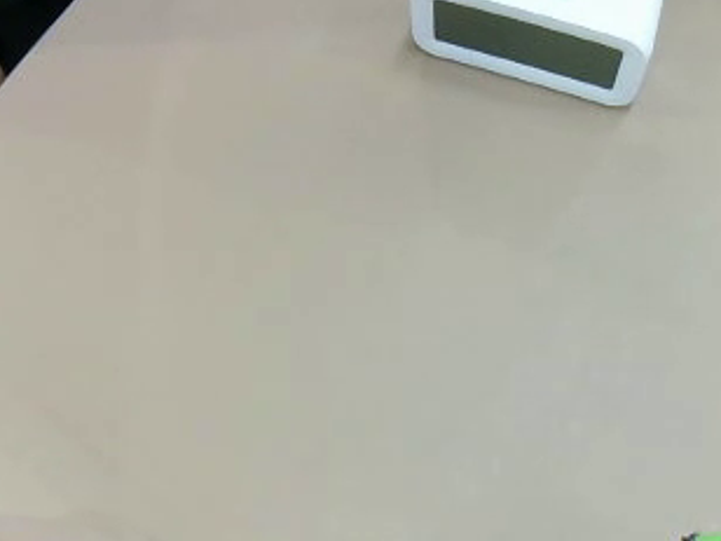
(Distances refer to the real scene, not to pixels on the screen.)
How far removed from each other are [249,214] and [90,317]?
0.11 metres

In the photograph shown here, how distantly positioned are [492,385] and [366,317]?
77 millimetres

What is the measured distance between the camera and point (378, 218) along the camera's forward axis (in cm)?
47.2

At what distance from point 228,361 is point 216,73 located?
0.18 metres

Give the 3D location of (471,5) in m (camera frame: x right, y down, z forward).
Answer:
(0.059, -0.145, 0.444)

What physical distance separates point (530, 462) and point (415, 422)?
0.206 feet

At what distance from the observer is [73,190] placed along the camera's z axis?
1.635 ft

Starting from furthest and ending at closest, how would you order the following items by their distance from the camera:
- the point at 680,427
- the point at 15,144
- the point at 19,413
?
the point at 15,144, the point at 19,413, the point at 680,427

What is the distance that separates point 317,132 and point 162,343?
0.495 ft

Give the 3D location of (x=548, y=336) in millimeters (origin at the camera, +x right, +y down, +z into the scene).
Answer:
(100, 34, 441)

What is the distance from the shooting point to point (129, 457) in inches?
17.33

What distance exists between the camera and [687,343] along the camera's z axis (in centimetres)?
43.2

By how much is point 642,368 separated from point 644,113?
0.512 ft

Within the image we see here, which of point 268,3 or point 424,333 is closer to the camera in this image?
point 424,333

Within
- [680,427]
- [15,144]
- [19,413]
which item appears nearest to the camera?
[680,427]

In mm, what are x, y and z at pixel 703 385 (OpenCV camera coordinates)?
(182, 59, 423)

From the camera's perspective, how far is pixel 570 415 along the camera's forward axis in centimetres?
42.5

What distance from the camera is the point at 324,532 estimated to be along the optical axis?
41.7 cm

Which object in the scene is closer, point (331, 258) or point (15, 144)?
point (331, 258)

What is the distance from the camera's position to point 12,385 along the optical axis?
46.0cm

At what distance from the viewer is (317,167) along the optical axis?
1.598 ft

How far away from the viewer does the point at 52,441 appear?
1.467ft
